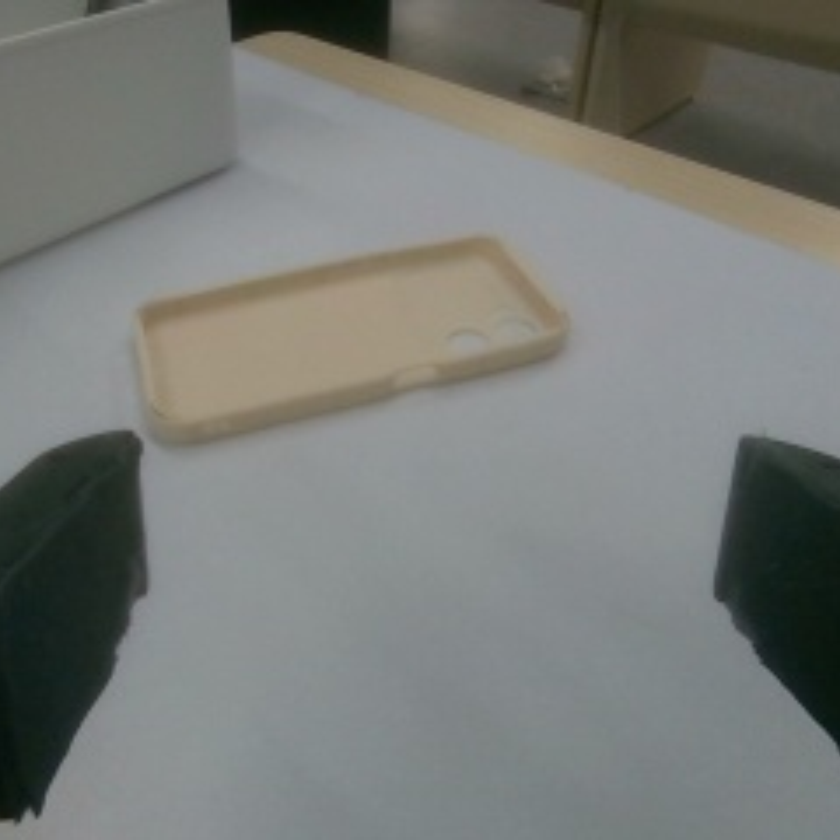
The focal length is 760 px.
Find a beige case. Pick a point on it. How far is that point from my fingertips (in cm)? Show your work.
Where the fingertips would meet: pixel (423, 463), depth ≈ 11.2 cm
Beige case: pixel (278, 348), depth ≈ 30.9 cm
Forward = object depth − fingertip depth = 30.9 − 11.2 = 19.7 cm
Right of the fingertips ≈ -4.3 cm
Down from the fingertips ≈ -3.5 cm
Straight-line distance = √(forward² + right² + down²) = √(19.7² + (-4.3)² + (-3.5)²) = 20.5 cm
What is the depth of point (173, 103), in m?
0.369
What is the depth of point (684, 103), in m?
2.168
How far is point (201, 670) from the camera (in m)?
0.212
